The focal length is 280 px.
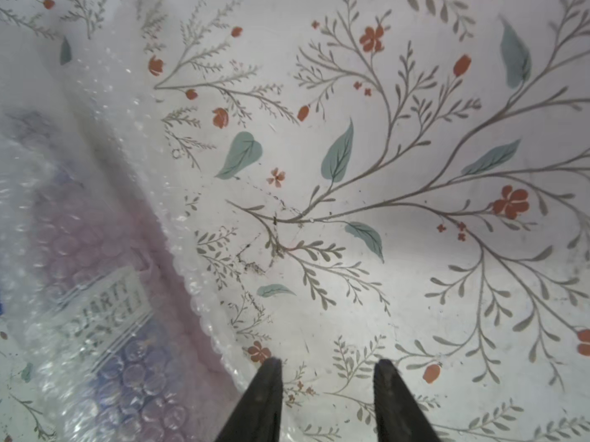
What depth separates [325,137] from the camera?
15.8cm

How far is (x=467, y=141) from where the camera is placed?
0.134m

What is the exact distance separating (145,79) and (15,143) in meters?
0.074

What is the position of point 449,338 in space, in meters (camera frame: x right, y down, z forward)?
(0.084, 0.059, 0.144)

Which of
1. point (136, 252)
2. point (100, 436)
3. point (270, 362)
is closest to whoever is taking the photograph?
point (270, 362)

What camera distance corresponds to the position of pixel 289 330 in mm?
174

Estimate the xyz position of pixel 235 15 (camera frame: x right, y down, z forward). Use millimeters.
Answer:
(-34, -114, 170)

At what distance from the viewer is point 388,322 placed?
0.154 m

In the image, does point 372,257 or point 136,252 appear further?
point 136,252

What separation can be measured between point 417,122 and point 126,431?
7.83 inches

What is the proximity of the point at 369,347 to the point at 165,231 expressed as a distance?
0.147 m

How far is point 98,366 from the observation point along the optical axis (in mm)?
146

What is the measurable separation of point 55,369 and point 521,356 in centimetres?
22.8

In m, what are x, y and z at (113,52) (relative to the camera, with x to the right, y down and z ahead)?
(-0.119, -0.104, 0.200)

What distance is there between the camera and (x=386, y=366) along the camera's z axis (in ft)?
0.286

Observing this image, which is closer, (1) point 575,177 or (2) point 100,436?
(1) point 575,177

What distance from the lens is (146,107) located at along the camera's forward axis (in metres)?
0.195

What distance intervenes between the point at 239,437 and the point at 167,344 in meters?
0.112

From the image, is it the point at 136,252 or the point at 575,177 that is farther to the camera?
the point at 136,252

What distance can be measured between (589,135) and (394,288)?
11.6cm

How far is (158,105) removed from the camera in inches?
7.55

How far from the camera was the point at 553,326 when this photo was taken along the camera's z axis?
0.127m

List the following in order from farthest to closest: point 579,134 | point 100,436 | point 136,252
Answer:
point 136,252 > point 100,436 > point 579,134
